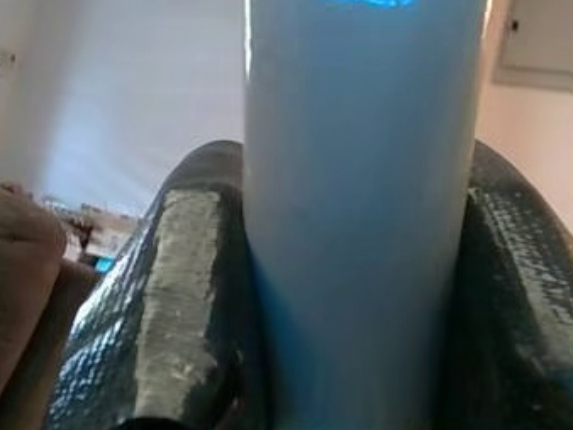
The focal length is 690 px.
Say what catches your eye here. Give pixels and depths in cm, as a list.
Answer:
- handle (378, 109): 6.0 cm

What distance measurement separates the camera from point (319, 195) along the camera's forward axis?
0.062 meters

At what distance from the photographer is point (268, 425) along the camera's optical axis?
0.228ft

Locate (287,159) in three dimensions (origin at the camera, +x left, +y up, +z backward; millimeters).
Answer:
(0, 5, -63)

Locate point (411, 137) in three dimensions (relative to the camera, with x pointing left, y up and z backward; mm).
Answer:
(-11, 7, -61)

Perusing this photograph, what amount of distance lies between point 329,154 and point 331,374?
2.1 centimetres

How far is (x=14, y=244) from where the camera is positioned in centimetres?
88.1

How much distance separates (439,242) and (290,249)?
0.046ft

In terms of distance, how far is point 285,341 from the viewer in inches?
2.62

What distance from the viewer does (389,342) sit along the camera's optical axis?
6.7 cm

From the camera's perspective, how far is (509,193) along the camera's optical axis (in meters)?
0.068

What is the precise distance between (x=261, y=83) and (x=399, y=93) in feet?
0.041

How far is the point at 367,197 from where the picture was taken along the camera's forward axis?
6.2 cm

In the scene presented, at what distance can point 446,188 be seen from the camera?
0.064 metres
